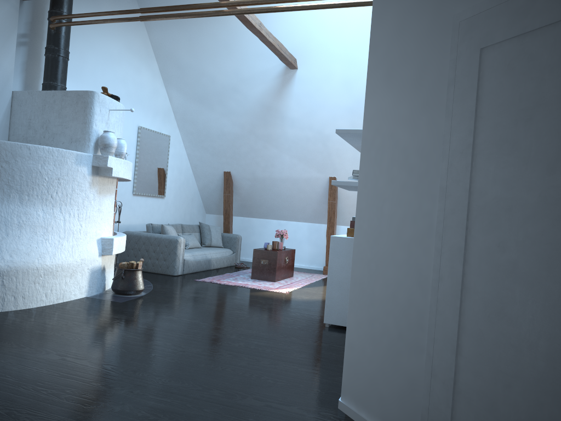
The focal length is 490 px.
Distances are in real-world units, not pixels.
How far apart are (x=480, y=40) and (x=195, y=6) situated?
3936mm

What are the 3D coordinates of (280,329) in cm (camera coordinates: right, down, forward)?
(0, 114, 463)

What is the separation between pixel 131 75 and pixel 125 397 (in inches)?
258

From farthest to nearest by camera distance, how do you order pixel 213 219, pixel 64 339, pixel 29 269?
pixel 213 219, pixel 29 269, pixel 64 339

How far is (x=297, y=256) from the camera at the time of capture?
1019cm

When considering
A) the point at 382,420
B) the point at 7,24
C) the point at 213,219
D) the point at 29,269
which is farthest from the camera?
the point at 213,219

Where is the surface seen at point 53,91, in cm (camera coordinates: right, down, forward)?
(-262, -138, 562)

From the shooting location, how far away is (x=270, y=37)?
22.3 feet

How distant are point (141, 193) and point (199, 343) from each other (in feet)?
17.0

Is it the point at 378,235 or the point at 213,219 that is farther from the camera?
the point at 213,219

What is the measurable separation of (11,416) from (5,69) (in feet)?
15.3

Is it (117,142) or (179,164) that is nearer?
(117,142)

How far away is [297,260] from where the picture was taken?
10.2 m

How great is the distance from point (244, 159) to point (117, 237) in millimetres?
4171

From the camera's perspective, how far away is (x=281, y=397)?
294cm

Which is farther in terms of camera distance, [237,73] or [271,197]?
[271,197]

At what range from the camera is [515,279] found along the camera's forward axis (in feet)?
5.98

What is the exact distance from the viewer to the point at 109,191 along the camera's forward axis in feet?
19.1

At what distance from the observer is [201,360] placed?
11.5ft

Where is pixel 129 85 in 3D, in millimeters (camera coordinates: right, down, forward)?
(-2531, -2092, 8119)

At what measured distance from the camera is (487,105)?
201cm

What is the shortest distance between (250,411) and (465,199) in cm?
162

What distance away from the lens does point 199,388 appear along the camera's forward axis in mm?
2960
